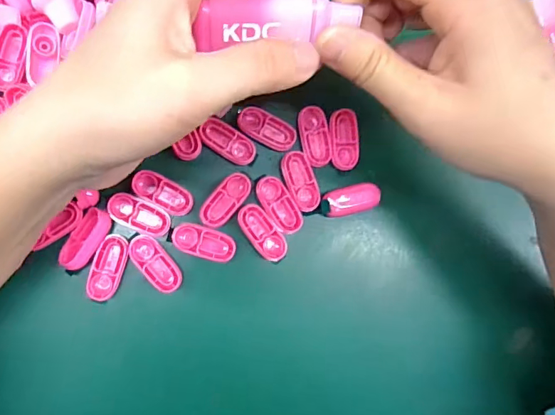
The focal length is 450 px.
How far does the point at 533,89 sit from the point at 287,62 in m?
0.089

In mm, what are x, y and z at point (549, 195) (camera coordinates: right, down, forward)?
(106, -5, 184)

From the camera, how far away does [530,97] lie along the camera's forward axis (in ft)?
0.551

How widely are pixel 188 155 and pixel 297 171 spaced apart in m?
0.062

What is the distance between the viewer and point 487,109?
16.9 centimetres

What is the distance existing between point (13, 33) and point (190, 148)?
4.15 inches

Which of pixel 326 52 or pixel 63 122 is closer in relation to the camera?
pixel 63 122

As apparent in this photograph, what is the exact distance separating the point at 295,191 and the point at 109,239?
0.103m

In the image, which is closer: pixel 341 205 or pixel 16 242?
pixel 16 242

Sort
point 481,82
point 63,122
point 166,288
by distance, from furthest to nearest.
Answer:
point 166,288
point 481,82
point 63,122

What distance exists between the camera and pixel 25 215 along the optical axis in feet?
0.521

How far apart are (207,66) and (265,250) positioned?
12.6cm

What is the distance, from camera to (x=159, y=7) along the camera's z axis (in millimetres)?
149

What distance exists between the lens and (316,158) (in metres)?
0.253

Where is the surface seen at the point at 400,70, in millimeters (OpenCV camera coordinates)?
(49, -55, 182)

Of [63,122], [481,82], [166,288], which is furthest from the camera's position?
[166,288]

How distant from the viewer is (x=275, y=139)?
250 millimetres

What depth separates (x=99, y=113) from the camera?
138 millimetres

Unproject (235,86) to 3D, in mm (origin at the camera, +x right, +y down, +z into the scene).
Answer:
(-14, -41, 148)

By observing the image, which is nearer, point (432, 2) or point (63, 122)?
point (63, 122)

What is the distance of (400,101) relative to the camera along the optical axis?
0.182 metres

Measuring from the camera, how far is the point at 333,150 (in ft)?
0.836
